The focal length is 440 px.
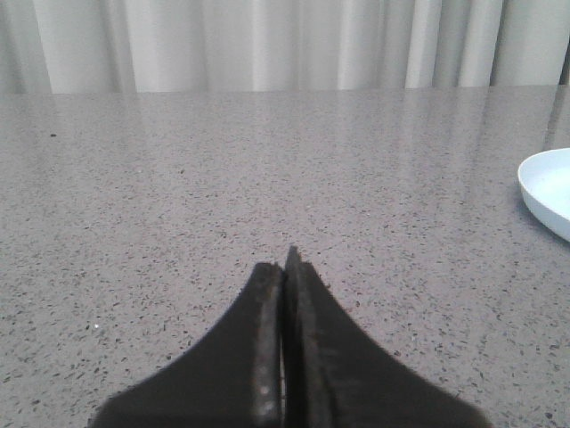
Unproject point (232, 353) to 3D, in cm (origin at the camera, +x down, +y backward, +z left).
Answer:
(2.6, -7.3, 0.9)

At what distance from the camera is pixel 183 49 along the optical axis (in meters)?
0.67

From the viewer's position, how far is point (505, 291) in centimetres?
23.6

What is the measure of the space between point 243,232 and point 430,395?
0.773 ft

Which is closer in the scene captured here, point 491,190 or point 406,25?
point 491,190

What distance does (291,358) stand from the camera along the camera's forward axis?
9.3cm

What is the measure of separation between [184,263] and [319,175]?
0.16m

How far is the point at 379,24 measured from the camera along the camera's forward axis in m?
0.67

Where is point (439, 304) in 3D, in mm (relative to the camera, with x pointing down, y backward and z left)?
(57, -226, -79)

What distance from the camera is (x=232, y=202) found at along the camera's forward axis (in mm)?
333

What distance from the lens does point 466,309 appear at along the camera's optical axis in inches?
8.77

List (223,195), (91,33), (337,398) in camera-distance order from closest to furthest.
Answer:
(337,398) → (223,195) → (91,33)

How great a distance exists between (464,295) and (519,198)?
0.14m

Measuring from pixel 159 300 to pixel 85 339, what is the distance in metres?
0.04

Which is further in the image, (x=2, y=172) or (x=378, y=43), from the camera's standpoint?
(x=378, y=43)

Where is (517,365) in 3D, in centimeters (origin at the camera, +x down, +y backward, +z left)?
(7.4, -19.1, -10.0)

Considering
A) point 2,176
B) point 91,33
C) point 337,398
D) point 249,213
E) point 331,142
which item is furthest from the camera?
point 91,33

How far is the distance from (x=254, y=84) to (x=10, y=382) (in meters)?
0.56

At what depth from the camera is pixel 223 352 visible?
0.241ft

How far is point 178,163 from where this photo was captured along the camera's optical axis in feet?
1.34

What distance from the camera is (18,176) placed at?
382 mm

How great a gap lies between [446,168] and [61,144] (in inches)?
15.20

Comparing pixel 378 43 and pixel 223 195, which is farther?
pixel 378 43
